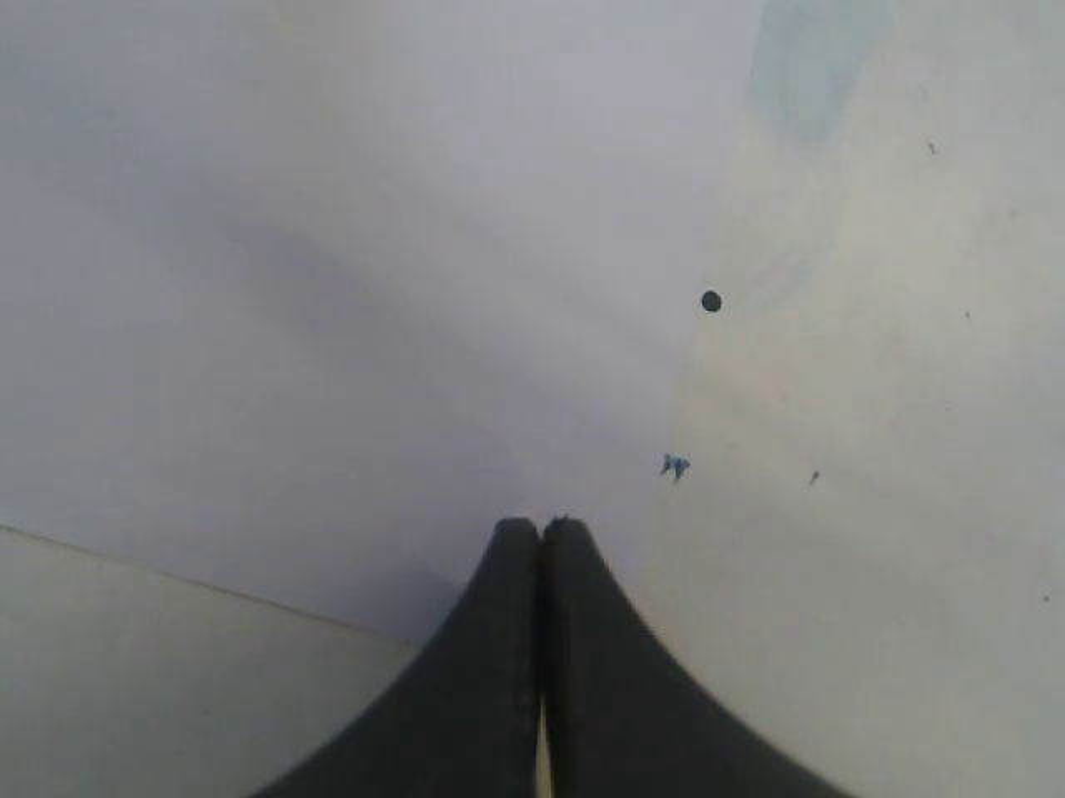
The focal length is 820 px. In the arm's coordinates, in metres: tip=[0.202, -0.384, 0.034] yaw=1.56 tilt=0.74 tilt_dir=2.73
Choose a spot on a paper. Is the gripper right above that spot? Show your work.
Paper: pixel (331, 250)
Spot straight below the gripper: (531, 581)
Error right in the image ≈ -0.033 m
Error up in the image ≈ 0.050 m
Image right, in the arm's axes = (cos(yaw), sin(yaw)) = (cos(1.56), sin(1.56)) = (0.011, 1.000)
Image up, in the arm's axes = (-sin(yaw), cos(yaw)) = (-1.000, 0.011)
Move = error right × image right + error up × image up = -0.033 × (0.011, 1.000) + 0.050 × (-1.000, 0.011) = (-0.050, -0.032) m
Goal = tip + move = (0.202, -0.384) + (-0.050, -0.032) = (0.152, -0.416) m
Length of the move = √((-0.050)² + (-0.032)²) = 0.059 m
Lined up (within 0.02 m)? 0.059 ≥ 0.02, so no
